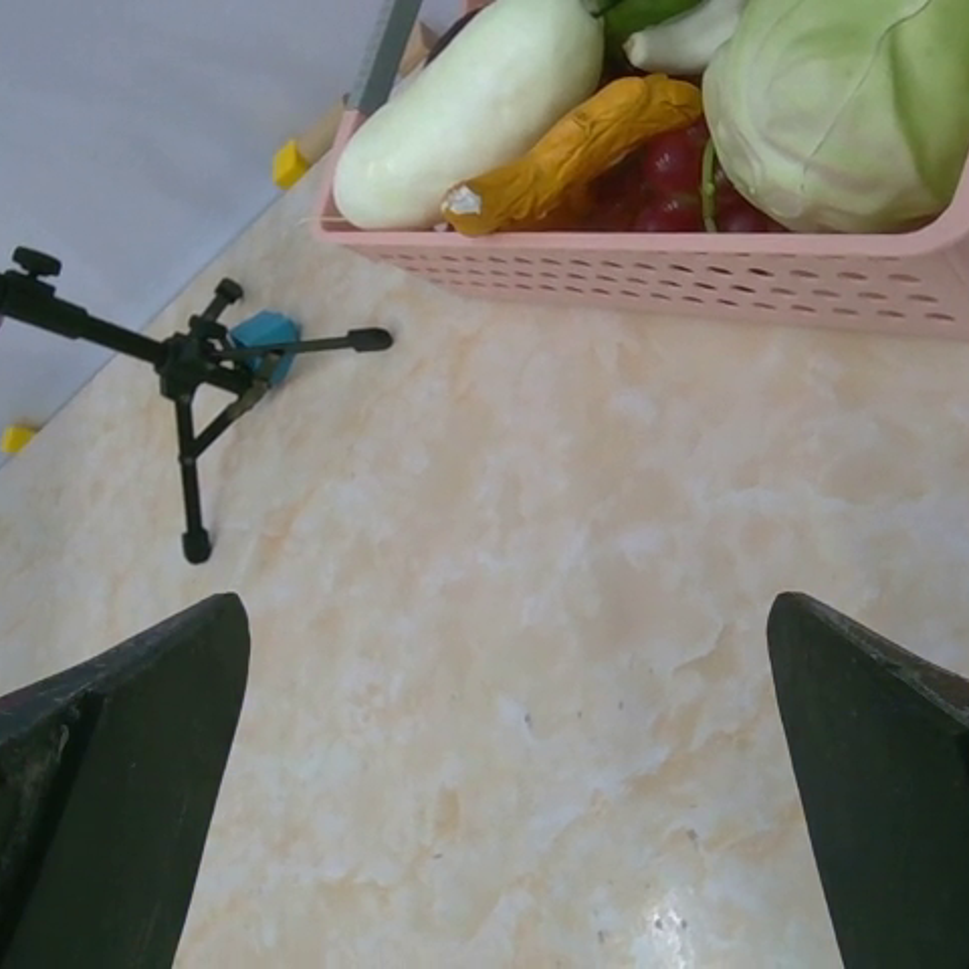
Q: How distant is the pink basket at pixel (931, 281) from the gripper fingertips, in inches?
A: ~6.2 in
Q: Which way must you shift to be aligned with the pale green cabbage: left or right?
A: right
Q: Project the fingertip-to-pale green cabbage vector onto the approach axis: how long is it, in inches?
A: ~5.7 in
Q: How far is the smooth white vegetable at pixel (515, 71) in front of your fingers, counting only the direction they point, in inches?
A: ~9.0 in
